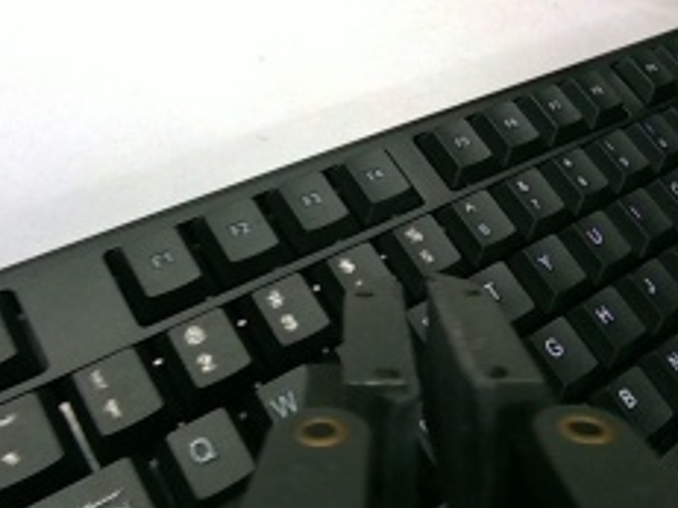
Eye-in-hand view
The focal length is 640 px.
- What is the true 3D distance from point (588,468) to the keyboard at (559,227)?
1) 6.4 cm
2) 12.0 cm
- 2
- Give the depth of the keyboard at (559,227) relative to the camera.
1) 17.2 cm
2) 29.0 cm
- 1
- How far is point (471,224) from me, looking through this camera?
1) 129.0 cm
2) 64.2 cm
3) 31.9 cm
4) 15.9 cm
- 4
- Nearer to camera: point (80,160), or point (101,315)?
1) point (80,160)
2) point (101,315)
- 2
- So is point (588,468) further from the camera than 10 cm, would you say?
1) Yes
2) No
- 2
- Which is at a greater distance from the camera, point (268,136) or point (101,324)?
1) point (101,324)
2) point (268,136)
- 2
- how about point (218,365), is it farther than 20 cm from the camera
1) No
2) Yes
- 1
